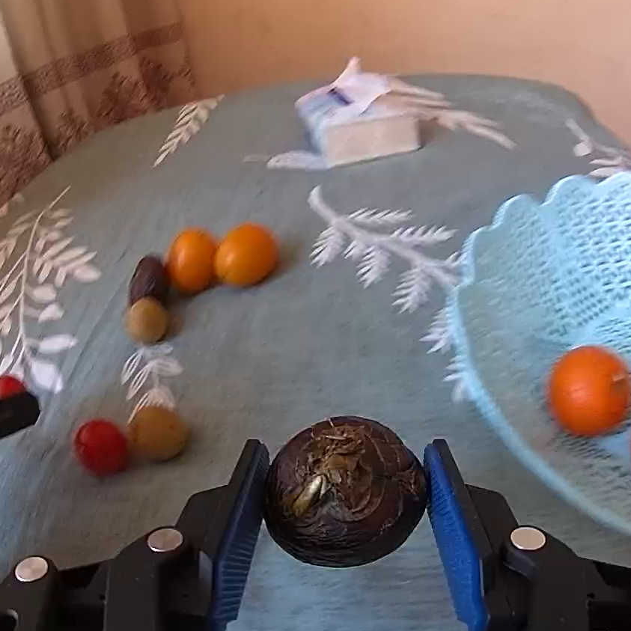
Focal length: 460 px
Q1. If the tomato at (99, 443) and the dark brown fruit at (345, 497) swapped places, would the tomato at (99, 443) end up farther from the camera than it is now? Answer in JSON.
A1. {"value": "no"}

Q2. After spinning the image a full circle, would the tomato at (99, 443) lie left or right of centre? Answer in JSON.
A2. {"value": "left"}

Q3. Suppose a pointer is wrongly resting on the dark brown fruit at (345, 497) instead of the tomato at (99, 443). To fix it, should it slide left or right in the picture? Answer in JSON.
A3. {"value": "left"}

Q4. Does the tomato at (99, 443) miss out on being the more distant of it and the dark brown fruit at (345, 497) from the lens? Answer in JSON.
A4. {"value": "no"}

